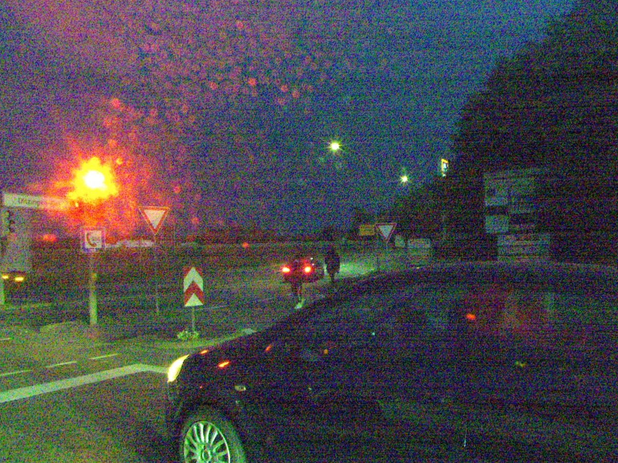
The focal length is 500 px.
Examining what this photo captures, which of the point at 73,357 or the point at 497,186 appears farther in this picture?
the point at 497,186

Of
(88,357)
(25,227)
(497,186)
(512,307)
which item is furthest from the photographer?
(497,186)

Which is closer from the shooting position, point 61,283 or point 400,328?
point 400,328

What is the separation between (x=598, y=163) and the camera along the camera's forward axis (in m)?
21.3

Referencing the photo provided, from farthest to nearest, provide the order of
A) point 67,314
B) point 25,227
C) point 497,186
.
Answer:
1. point 497,186
2. point 25,227
3. point 67,314

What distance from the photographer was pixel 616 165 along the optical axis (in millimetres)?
17886

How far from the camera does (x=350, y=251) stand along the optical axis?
2761 inches

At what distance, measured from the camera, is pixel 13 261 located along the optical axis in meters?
22.4

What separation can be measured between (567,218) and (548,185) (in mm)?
1563

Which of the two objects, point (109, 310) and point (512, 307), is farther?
point (109, 310)

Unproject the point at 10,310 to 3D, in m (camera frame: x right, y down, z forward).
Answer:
(-9.50, 2.47, 16.64)

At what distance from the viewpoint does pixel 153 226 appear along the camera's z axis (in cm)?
1399

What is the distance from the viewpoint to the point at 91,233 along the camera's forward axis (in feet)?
40.3

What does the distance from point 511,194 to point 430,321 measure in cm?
2370

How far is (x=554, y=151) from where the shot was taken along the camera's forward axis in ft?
78.3

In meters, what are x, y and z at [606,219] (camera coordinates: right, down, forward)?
(12.45, -0.48, 20.16)

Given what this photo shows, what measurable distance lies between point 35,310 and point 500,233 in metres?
20.2

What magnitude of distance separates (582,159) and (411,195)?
33175 mm

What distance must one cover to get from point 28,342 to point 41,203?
34.3ft

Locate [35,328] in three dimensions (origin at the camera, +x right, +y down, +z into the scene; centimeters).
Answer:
(-642, 222, 1223)

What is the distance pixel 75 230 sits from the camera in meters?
12.1

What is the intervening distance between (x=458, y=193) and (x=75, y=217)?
20.6 metres

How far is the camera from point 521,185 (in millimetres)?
24164
